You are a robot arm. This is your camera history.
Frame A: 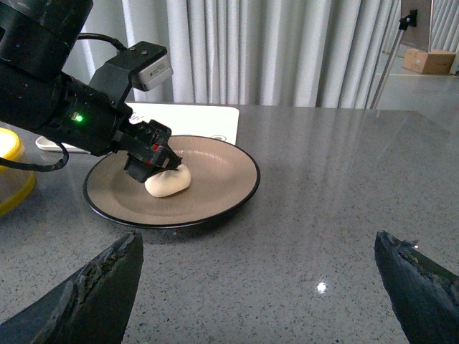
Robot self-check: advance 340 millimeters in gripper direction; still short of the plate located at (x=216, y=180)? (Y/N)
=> N
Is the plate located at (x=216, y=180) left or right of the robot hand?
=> left
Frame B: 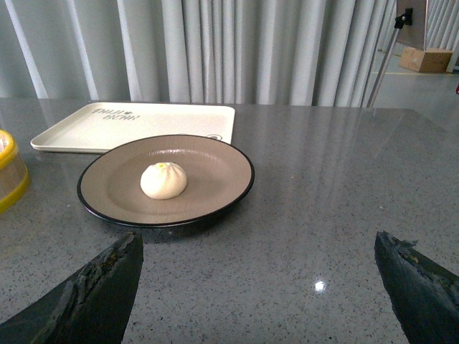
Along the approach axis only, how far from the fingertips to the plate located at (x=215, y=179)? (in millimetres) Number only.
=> 263
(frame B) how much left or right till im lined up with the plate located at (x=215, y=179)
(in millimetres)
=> 29 to the left
